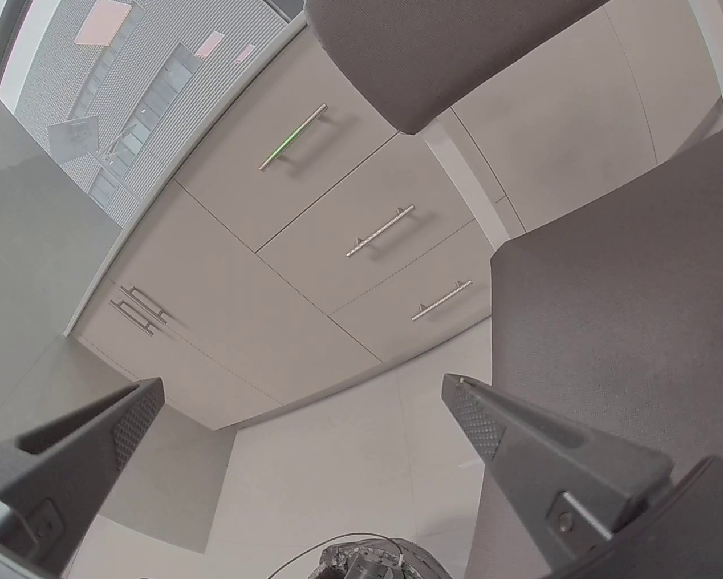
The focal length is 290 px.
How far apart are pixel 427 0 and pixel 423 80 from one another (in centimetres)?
7.0

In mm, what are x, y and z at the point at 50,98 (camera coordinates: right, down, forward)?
(-1234, -730, 594)

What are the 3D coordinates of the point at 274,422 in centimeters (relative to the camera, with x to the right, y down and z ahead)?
(-31.2, 52.2, 107.4)

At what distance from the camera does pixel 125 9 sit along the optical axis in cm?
48.3

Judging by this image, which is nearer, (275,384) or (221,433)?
(275,384)

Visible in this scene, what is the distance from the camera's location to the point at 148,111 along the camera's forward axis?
75.5 centimetres

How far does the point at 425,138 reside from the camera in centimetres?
28.8

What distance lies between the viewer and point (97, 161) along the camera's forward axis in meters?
0.84

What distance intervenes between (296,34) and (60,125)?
1.25 m

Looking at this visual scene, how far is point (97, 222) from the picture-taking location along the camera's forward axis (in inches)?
37.46

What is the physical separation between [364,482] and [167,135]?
1.28 meters

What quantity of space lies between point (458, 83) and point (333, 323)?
562mm

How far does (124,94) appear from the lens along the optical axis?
0.69 m

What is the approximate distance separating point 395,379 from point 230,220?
2.124ft

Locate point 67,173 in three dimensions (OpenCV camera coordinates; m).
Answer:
(-1.323, -0.481, 0.843)

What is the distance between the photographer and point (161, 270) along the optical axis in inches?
22.59

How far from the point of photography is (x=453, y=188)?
1.665 ft

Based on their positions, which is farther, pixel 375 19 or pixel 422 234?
pixel 422 234

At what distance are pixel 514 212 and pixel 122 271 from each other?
34.77 inches

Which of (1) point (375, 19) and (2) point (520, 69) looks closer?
(1) point (375, 19)

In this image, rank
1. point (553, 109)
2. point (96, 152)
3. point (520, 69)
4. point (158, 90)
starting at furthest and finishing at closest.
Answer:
1. point (96, 152)
2. point (158, 90)
3. point (553, 109)
4. point (520, 69)

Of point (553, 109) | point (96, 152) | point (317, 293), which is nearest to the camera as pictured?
point (553, 109)

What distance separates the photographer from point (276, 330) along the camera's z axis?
2.308 feet
